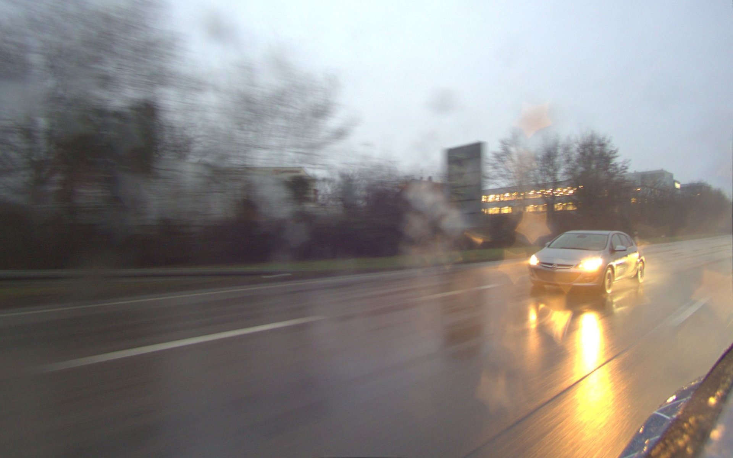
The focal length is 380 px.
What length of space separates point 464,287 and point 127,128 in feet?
42.5

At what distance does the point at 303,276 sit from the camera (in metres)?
10.8

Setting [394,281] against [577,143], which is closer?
[394,281]

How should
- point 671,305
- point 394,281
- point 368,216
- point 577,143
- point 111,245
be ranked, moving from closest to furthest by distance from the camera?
point 671,305
point 394,281
point 111,245
point 368,216
point 577,143

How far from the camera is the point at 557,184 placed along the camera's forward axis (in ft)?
137

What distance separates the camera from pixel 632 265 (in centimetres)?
966

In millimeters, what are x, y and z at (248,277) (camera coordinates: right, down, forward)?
(-3105, 1395, 10389)

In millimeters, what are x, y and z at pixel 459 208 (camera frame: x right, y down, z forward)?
(5271, -829, 20304)

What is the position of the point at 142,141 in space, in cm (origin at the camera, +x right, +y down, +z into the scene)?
(-758, -278, 1313)

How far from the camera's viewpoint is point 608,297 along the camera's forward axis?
323 inches

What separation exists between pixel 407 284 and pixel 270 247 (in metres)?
7.53

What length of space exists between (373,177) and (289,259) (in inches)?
298

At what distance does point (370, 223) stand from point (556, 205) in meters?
26.8

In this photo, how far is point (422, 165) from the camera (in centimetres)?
2714

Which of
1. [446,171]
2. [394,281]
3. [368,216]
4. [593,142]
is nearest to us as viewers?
[394,281]

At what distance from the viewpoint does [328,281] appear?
10113 millimetres

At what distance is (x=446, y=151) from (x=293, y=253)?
1056cm

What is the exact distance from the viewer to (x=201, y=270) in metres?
12.2

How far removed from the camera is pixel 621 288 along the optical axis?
9.23 meters

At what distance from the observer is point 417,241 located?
68.6ft

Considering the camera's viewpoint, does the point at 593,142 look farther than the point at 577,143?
No

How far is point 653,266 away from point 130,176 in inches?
657

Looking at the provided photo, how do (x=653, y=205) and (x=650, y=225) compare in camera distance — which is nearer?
(x=650, y=225)
